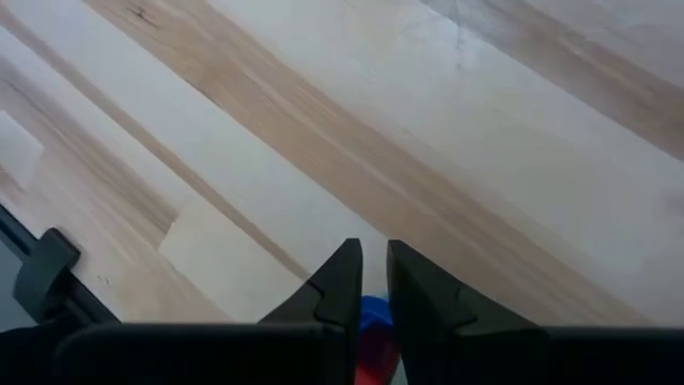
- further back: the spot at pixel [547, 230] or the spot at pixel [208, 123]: the spot at pixel [208, 123]
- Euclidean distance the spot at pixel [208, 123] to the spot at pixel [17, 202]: 0.152 meters
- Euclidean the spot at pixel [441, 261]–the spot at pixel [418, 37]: 0.098 meters
